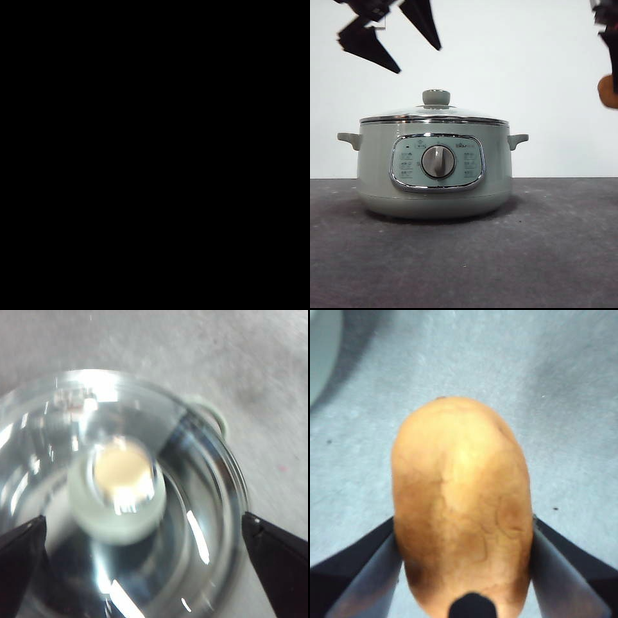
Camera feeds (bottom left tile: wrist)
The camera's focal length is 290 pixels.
(1) Camera view: the knob at column 117, row 486 left or right of the gripper?
Solution: left
